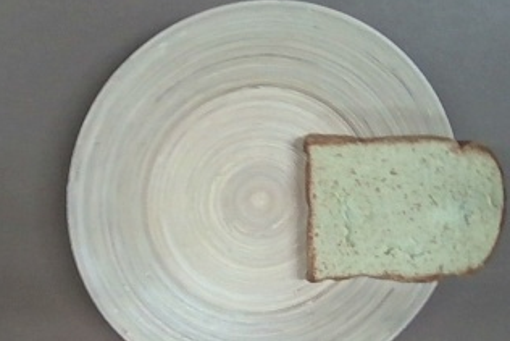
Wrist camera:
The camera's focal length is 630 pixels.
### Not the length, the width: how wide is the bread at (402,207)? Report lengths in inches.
Somewhere near 5.5 inches.

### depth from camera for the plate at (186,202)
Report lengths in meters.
I'd estimate 0.501 meters.

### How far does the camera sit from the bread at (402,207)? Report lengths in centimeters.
Maybe 46.6 centimeters.

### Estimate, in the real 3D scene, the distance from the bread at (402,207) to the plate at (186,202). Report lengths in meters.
0.165 meters or so.

